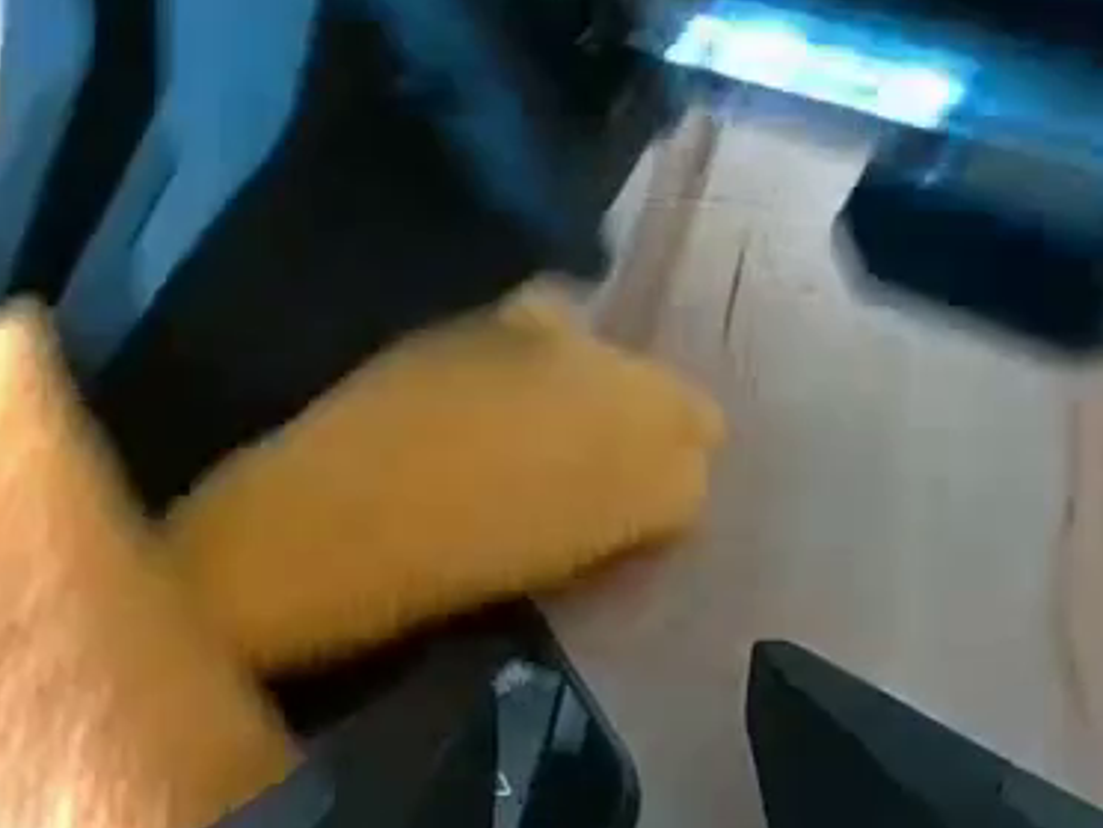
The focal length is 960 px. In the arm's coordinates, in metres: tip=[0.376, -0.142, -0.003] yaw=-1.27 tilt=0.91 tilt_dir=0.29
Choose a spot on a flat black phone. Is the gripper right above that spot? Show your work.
Flat black phone: pixel (538, 790)
Spot straight below the gripper: (613, 705)
Gap right in the picture ≈ -0.010 m
Gap up in the picture ≈ -0.011 m
Picture right, in the arm's axes = (cos(yaw), sin(yaw)) = (cos(-1.27), sin(-1.27)) = (0.296, -0.955)
Picture up, in the arm's axes = (-sin(yaw), cos(yaw)) = (0.955, 0.296)
Move = gap right · picture right + gap up · picture up = -0.010 · (0.296, -0.955) + (-0.011) · (0.955, 0.296) = (-0.013, 0.006) m
Goal = tip + move = (0.376, -0.142) + (-0.013, 0.006) = (0.363, -0.136) m
Length of the move = √((-0.013)² + 0.006²) = 0.014 m
Lined up (within 0.02 m)? 0.014 < 0.02, so yes
